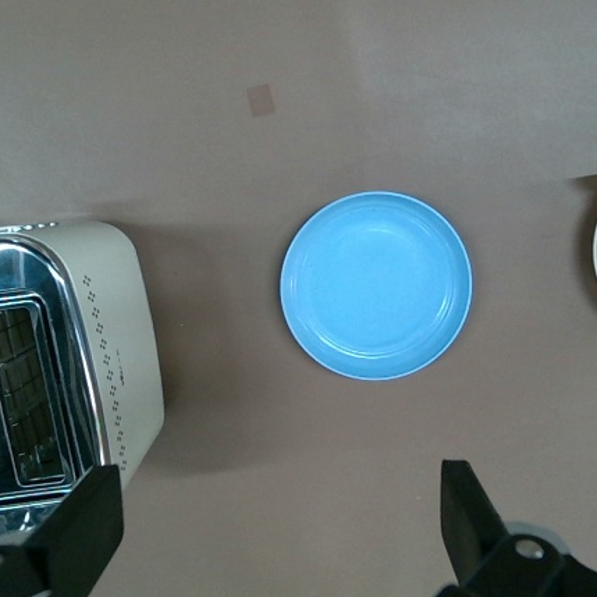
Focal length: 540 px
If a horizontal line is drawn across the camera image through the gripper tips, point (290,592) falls below it.
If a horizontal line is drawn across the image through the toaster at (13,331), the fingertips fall below it.
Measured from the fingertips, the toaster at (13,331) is 32.8 centimeters away.
